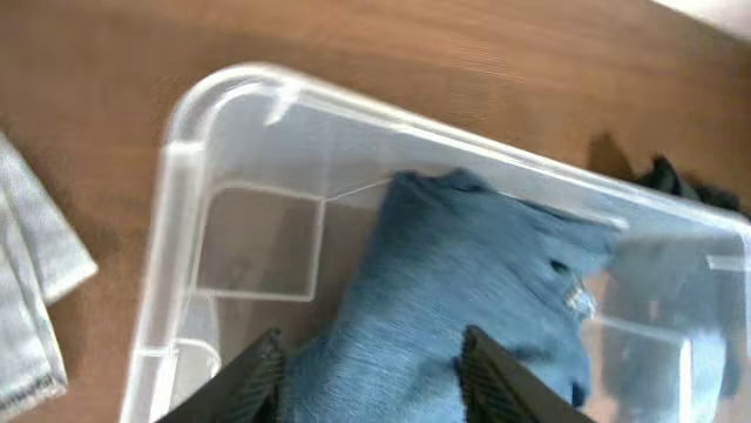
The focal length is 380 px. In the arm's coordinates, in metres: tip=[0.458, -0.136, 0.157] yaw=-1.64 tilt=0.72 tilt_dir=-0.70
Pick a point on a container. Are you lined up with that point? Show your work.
Container: pixel (176, 153)
Where the gripper would land if lowered vertically: (257, 288)
Gap right in the image ≈ -0.048 m
Gap up in the image ≈ 0.051 m
Image right, in the arm's axes = (cos(yaw), sin(yaw)) = (cos(-1.64), sin(-1.64)) = (-0.069, -0.998)
Image up, in the arm's axes = (-sin(yaw), cos(yaw)) = (0.998, -0.069)
Move = gap right × image right + gap up × image up = -0.048 × (-0.069, -0.998) + 0.051 × (0.998, -0.069) = (0.054, 0.044) m
New position = tip + move = (0.458, -0.136) + (0.054, 0.044) = (0.512, -0.092) m
Length of the move = √(0.054² + 0.044²) = 0.070 m
Lined up (within 0.02 m)? 0.070 ≥ 0.02, so no
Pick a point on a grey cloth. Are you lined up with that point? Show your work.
Grey cloth: pixel (28, 293)
Where the gripper would land if lowered vertically: (257, 288)
Gap right in the image ≈ -0.111 m
Gap up in the image ≈ 0.002 m
Image right, in the arm's axes = (cos(yaw), sin(yaw)) = (cos(-1.64), sin(-1.64)) = (-0.069, -0.998)
Image up, in the arm's axes = (-sin(yaw), cos(yaw)) = (0.998, -0.069)
Move = gap right × image right + gap up × image up = -0.111 × (-0.069, -0.998) + 0.002 × (0.998, -0.069) = (0.010, 0.111) m
New position = tip + move = (0.458, -0.136) + (0.010, 0.111) = (0.468, -0.025) m
Length of the move = √(0.010² + 0.111²) = 0.111 m
Lined up (within 0.02 m)? 0.111 ≥ 0.02, so no
